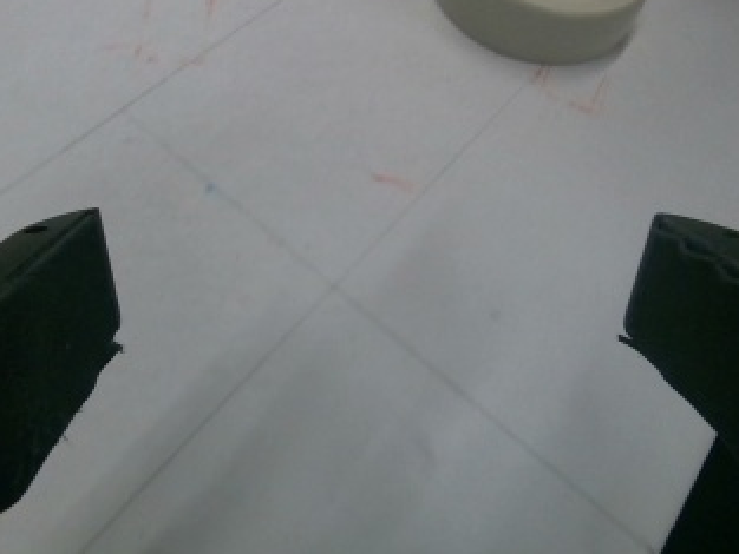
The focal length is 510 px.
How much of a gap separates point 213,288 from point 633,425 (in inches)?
4.88

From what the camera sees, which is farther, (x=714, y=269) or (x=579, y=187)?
(x=579, y=187)

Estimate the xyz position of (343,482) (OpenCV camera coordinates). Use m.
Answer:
(-0.007, 0.052, 0.129)

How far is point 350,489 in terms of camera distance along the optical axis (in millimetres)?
128

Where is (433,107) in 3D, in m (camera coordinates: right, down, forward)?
(0.022, -0.060, 0.182)

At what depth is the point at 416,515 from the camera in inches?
5.05

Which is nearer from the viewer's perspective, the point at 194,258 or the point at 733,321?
the point at 733,321

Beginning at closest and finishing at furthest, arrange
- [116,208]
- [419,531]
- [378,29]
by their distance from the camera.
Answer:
[419,531], [116,208], [378,29]

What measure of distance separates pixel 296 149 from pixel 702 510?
0.501 feet

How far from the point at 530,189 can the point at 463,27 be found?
75 mm

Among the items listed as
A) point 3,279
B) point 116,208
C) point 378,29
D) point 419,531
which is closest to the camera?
point 3,279

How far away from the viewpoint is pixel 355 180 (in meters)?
0.165

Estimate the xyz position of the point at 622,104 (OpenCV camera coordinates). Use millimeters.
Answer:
(94, -64, 196)

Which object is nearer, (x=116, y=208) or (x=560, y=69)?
(x=116, y=208)

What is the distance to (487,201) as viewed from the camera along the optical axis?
169 mm

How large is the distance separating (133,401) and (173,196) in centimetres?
6.2

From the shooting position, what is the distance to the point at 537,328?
0.154m

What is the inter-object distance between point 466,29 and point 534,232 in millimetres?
89

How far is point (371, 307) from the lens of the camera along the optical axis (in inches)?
5.85

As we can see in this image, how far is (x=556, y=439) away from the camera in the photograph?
14.1cm

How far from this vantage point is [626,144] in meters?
0.188

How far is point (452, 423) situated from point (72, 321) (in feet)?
0.328

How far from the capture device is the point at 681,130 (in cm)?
19.4
